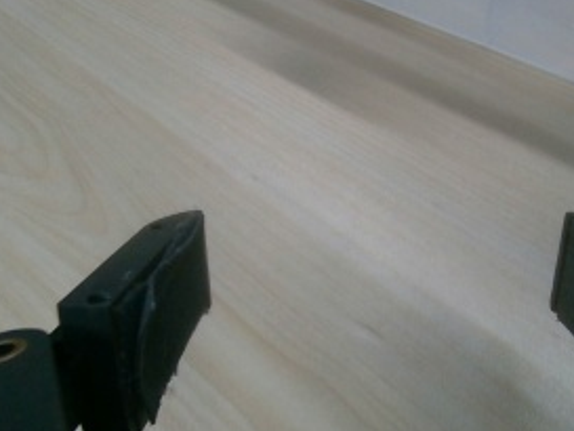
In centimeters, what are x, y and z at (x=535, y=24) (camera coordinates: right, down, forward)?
(10.3, -7.9, 17.6)

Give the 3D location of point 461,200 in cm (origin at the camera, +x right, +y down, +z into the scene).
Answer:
(5.8, -0.5, 14.7)

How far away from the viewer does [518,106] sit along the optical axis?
160 millimetres

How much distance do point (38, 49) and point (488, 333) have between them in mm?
248

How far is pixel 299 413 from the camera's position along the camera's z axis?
0.420 ft

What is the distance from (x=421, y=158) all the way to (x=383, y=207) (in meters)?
0.024

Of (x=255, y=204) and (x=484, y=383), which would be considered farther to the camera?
(x=255, y=204)

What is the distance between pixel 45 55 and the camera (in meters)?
0.240

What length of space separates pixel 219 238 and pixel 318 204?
0.119ft

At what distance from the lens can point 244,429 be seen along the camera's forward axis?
13.0cm

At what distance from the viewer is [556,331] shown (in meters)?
0.121

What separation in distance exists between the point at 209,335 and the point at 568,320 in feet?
0.331

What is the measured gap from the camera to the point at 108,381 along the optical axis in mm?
68

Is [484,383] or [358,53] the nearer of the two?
[484,383]

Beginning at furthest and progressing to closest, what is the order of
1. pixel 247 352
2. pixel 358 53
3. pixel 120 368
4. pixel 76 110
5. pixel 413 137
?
1. pixel 76 110
2. pixel 358 53
3. pixel 413 137
4. pixel 247 352
5. pixel 120 368

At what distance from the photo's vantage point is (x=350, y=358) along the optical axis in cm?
13.2

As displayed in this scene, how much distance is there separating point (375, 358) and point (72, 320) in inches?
3.46

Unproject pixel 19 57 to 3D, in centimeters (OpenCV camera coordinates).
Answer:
(-13.4, -8.0, 24.3)

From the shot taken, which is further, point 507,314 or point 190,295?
point 507,314

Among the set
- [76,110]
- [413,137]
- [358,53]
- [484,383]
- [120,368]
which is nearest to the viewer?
[120,368]

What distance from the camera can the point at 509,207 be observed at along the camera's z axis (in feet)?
0.466

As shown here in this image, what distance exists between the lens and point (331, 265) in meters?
0.147

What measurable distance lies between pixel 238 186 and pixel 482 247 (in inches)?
3.46
